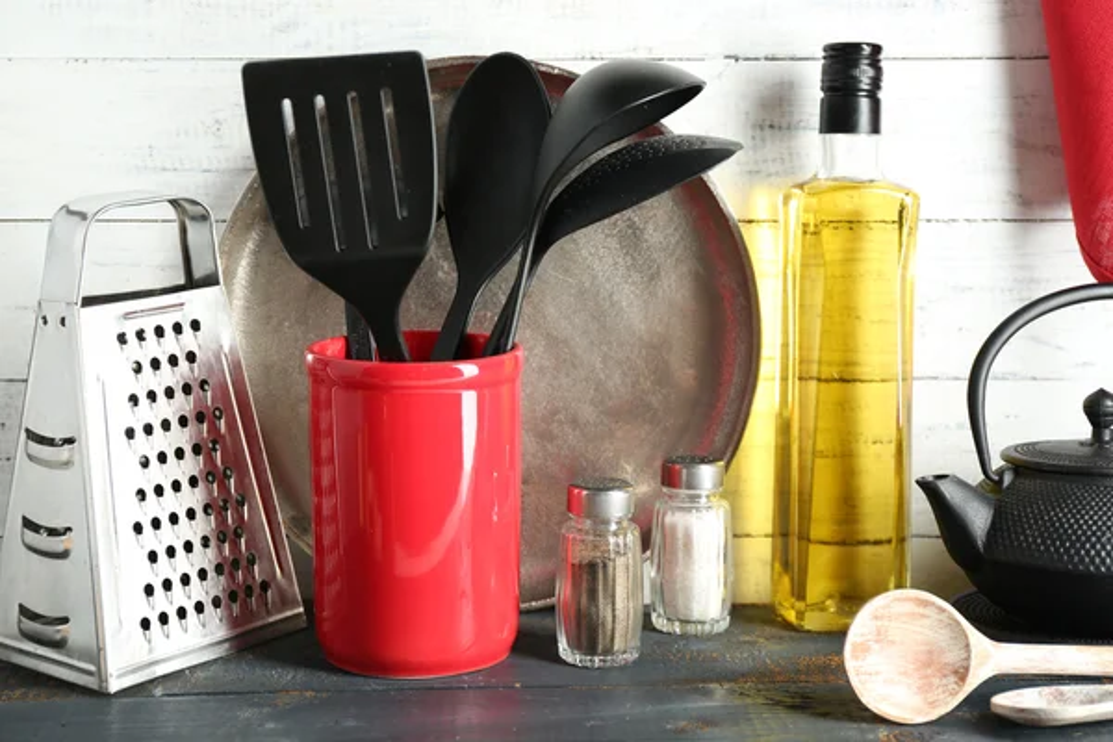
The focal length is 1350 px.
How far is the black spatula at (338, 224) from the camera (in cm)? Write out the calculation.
Opposite edges: (350, 55), (385, 361)
Actual size across the view ≈ 20.0 cm
Size in pixels = √((385 - 350)² + (361 - 55)²) = 308 px
Distance = focal length · actual size / size in pixels = 1350 · 20.0 / 308 = 87.7 cm
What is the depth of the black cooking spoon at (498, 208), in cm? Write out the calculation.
Opposite edges: (513, 53), (451, 359)
Actual size across the view ≈ 22.2 cm
Size in pixels = √((513 - 451)² + (359 - 53)²) = 312 px
Distance = focal length · actual size / size in pixels = 1350 · 22.2 / 312 = 96.1 cm
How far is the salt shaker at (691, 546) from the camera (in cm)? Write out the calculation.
Opposite edges: (691, 456), (691, 636)
Actual size across the view ≈ 13.2 cm
Size in pixels = 636 - 456 = 180 px
Distance = focal length · actual size / size in pixels = 1350 · 13.2 / 180 = 99.0 cm
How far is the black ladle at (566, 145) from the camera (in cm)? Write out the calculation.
Opposite edges: (693, 74), (486, 353)
Actual size across the view ≈ 22.8 cm
Size in pixels = √((693 - 486)² + (353 - 74)²) = 347 px
Distance = focal length · actual size / size in pixels = 1350 · 22.8 / 347 = 88.7 cm
